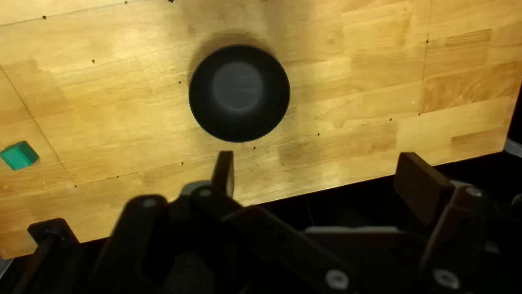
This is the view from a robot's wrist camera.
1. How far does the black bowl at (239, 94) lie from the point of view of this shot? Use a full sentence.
From where the picture was taken, the black bowl at (239, 94) is about 53.8 centimetres away.
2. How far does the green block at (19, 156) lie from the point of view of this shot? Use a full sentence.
From where the picture was taken, the green block at (19, 156) is about 53.0 centimetres away.
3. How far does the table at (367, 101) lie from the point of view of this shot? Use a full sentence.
From where the picture was taken, the table at (367, 101) is about 58.8 centimetres away.
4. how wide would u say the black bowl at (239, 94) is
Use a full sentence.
The span of the black bowl at (239, 94) from edge to edge is 17.0 centimetres.
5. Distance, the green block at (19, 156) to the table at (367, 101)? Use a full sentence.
A straight line from the green block at (19, 156) to the table at (367, 101) would be 64.7 centimetres long.
